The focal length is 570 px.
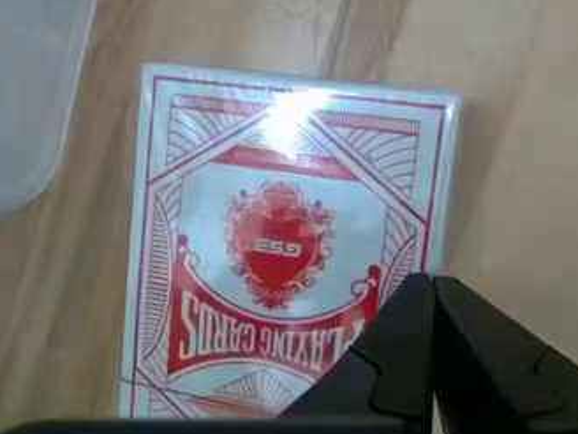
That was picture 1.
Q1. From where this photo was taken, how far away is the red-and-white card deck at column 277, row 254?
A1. Roughly 0.128 m from the viewpoint.

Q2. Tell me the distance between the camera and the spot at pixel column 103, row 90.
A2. Looks like 0.150 m.

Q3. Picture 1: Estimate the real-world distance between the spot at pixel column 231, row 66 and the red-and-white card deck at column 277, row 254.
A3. 0.046 m or so.

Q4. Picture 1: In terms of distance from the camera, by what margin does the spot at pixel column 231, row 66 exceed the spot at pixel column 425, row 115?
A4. The spot at pixel column 231, row 66 sits 0.023 m further back.

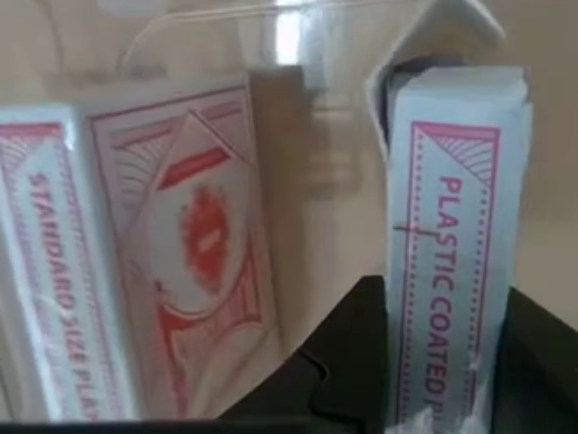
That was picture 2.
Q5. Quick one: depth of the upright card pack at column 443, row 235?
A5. About 0.078 m.

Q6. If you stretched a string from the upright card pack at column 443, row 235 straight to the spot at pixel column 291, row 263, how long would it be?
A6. Around 0.094 m.

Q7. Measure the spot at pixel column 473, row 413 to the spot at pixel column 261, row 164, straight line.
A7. Estimated: 0.095 m.

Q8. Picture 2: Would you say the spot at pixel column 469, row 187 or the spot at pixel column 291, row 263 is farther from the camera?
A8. The spot at pixel column 291, row 263, it's more distant.

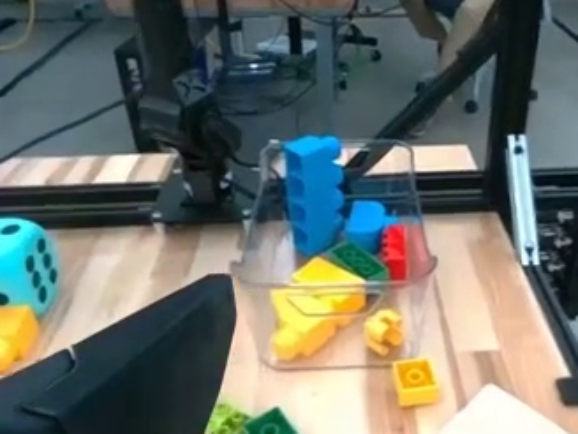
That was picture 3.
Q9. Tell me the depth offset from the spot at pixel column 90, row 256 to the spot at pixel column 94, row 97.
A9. Something like 2.782 m.

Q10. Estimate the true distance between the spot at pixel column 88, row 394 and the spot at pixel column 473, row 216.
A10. Around 0.677 m.

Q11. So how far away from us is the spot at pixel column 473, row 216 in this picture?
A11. Maybe 0.695 m.

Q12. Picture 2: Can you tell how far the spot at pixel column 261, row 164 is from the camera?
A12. Looks like 0.161 m.

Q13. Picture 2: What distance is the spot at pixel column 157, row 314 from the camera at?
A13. That's 0.112 m.

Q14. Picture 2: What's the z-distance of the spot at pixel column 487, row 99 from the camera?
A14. That's 0.071 m.

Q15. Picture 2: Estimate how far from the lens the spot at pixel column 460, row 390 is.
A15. Maybe 0.084 m.

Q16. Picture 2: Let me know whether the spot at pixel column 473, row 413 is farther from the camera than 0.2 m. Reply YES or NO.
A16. NO

